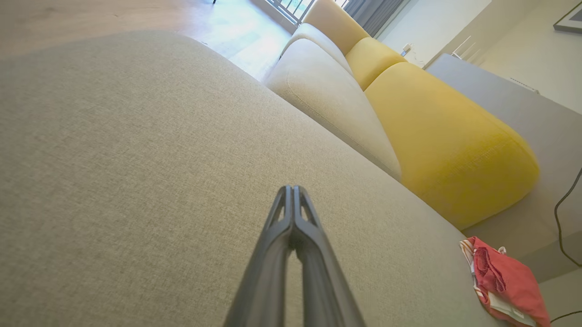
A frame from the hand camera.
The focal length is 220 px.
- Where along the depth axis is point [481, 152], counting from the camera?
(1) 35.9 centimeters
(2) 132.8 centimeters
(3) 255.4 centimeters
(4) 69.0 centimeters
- 4
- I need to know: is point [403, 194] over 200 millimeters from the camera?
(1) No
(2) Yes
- 2
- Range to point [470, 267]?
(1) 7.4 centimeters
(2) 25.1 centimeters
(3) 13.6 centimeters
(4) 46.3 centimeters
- 4
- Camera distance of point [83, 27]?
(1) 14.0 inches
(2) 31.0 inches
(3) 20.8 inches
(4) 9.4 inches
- 2
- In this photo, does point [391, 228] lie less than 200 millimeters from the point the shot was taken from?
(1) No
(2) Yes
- 1
